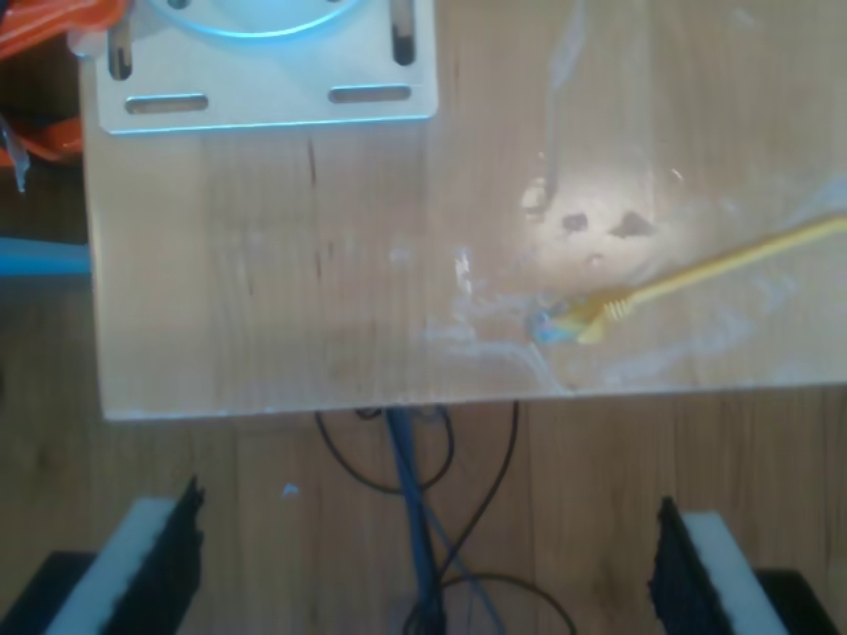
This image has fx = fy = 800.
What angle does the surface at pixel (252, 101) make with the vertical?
88 deg
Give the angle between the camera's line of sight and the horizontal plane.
87 deg
